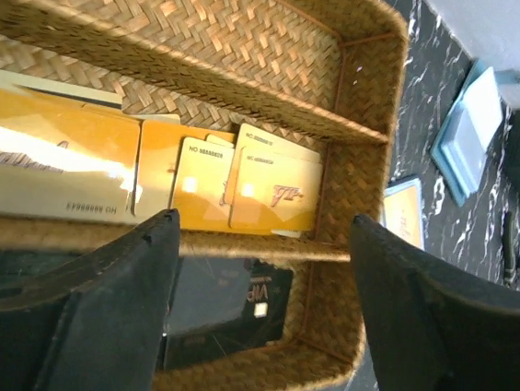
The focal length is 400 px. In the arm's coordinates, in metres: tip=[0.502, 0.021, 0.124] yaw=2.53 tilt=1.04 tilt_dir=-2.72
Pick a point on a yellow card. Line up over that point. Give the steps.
Yellow card: at (277, 193)
Going straight down, the gripper lands at: (150, 199)
Error right in the picture ≈ 0.097 m
Error up in the picture ≈ -0.002 m
Picture right, in the arm's axes = (cos(yaw), sin(yaw)) = (cos(2.53), sin(2.53)) = (-0.819, 0.574)
Picture up, in the arm's axes = (-sin(yaw), cos(yaw)) = (-0.574, -0.819)
Move = error right * picture right + error up * picture up = 0.097 * (-0.819, 0.574) + (-0.002) * (-0.574, -0.819) = (-0.078, 0.057) m
Goal = tip + move = (0.502, 0.021) + (-0.078, 0.057) = (0.424, 0.078) m
Length of the move = sqrt((-0.078)^2 + 0.057^2) = 0.097 m
Lined up already (within 0.02 m)? 0.097 >= 0.02, so no
